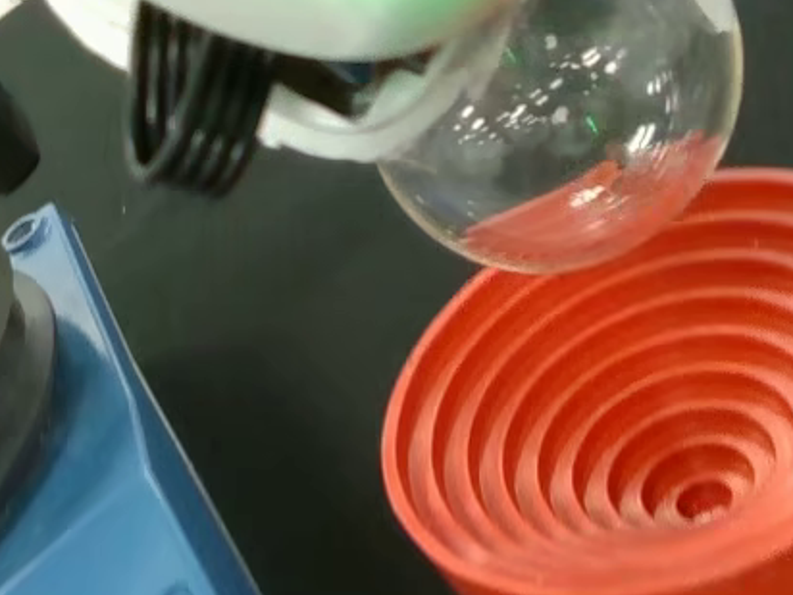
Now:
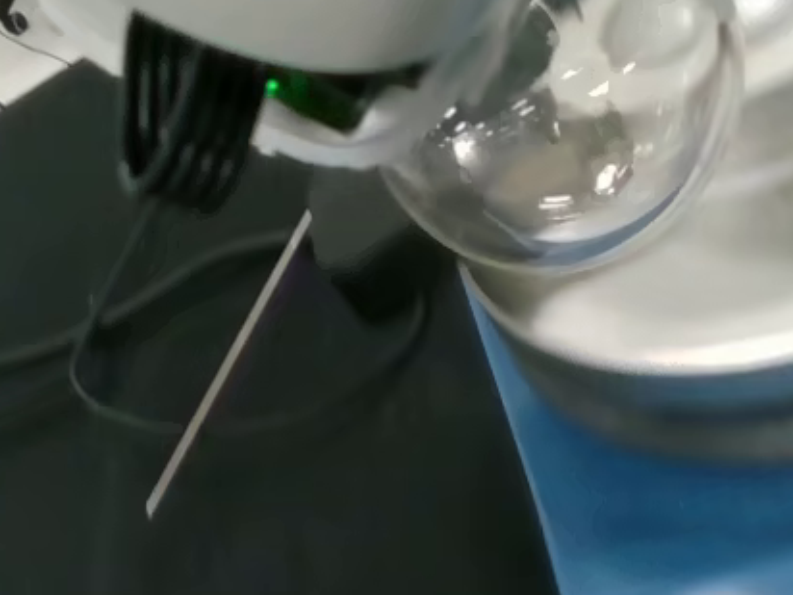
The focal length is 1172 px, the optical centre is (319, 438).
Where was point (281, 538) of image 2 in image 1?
out of view
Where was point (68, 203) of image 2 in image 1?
out of view
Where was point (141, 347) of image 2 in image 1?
out of view
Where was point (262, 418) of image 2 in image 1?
out of view
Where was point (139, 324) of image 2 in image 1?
out of view
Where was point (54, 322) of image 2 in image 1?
out of view
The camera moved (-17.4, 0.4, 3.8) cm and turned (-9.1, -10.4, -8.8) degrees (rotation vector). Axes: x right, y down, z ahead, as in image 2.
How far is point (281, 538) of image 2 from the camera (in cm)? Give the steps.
In image 1: out of view, so can't triangulate
Depth ≈ 38.4 cm
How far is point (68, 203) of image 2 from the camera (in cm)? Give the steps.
In image 1: out of view, so can't triangulate
Depth ≈ 63.2 cm
